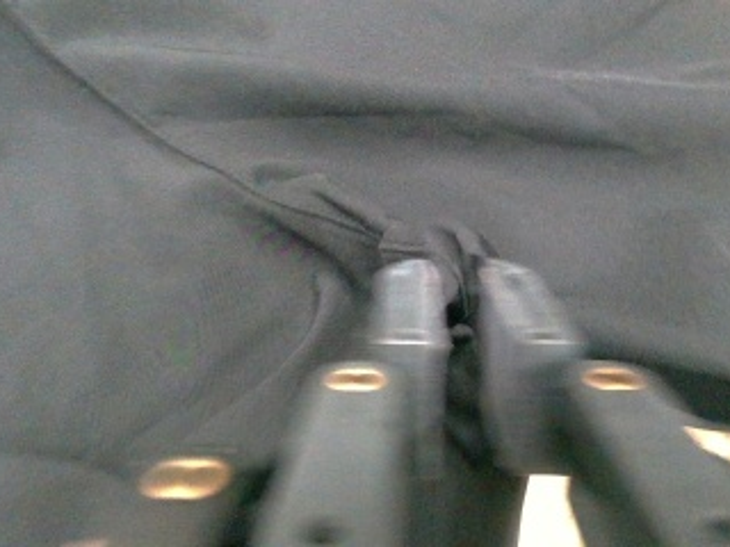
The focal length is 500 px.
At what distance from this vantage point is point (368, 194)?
14.3cm

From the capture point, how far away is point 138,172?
0.16 meters

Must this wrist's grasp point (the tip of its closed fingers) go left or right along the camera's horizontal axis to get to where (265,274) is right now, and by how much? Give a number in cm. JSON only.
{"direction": "left", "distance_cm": 4.4}

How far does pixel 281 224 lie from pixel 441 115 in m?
0.06

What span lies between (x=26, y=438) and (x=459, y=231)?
0.11 metres

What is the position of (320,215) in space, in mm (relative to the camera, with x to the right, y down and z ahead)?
(-12, -16, 135)

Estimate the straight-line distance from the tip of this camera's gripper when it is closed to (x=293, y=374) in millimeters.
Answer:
38

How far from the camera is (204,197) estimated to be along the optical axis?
14.8 centimetres

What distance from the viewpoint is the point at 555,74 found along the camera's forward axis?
16.7 cm

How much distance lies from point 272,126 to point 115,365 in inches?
3.40

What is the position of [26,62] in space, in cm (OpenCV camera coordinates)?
(-11.1, -7.0, 17.1)

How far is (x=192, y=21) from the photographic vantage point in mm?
182

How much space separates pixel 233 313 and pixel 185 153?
6.0 centimetres

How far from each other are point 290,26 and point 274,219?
0.09 metres

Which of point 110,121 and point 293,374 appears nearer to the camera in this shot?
point 293,374

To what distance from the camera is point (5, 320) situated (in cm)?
13.4

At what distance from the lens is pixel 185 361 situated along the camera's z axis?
120 millimetres

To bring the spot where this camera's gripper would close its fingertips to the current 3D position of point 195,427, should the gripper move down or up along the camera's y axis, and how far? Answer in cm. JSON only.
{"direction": "down", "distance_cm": 2.6}

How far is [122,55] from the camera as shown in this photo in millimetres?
167

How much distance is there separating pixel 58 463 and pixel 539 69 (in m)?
0.18

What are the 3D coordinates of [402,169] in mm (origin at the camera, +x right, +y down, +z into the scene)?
(12, -31, 149)

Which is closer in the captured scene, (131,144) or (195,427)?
(195,427)

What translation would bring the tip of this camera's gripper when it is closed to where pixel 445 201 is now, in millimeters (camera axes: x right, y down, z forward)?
(5, -28, 28)

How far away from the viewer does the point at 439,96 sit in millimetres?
159

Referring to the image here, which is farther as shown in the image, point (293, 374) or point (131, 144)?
point (131, 144)
